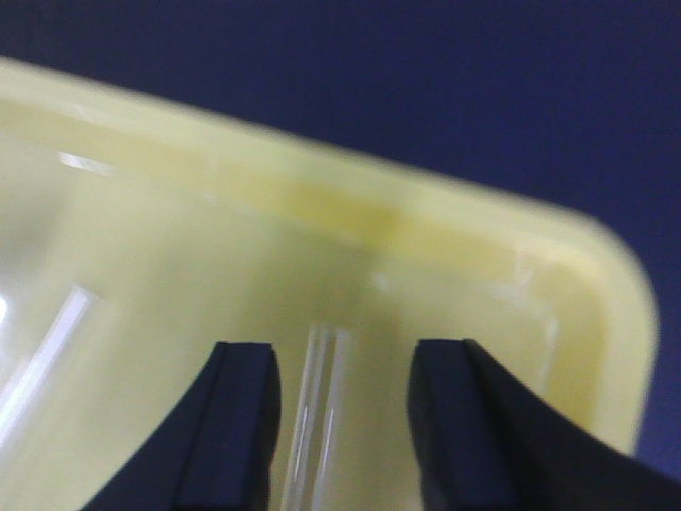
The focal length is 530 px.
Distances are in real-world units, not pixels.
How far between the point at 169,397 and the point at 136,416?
16 mm

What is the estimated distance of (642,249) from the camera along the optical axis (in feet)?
0.722

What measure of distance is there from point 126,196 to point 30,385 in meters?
0.093

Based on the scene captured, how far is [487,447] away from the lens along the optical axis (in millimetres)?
76

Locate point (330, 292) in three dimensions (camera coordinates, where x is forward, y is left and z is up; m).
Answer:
(0.228, 0.004, -0.024)

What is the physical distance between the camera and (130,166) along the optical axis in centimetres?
24.4

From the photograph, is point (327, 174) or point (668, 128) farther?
point (668, 128)

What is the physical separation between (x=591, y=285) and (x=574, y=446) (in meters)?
0.132

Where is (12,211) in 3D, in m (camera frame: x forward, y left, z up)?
(0.258, 0.159, 0.013)

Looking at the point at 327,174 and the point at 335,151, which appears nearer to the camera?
the point at 327,174

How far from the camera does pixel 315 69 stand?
0.261 meters

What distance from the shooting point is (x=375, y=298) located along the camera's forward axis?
0.225 metres

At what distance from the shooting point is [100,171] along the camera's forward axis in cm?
25.3

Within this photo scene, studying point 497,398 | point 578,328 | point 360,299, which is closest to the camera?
point 497,398

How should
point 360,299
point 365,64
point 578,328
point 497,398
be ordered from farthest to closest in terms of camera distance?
1. point 365,64
2. point 360,299
3. point 578,328
4. point 497,398

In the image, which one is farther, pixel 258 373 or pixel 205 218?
pixel 205 218

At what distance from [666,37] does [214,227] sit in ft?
0.744

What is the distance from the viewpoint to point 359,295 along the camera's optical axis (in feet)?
0.743

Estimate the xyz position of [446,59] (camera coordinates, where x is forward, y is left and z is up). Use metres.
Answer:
(0.254, -0.051, 0.086)

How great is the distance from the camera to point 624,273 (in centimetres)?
18.8

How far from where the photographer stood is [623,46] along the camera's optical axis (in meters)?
0.247

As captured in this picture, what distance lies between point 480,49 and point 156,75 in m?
0.162
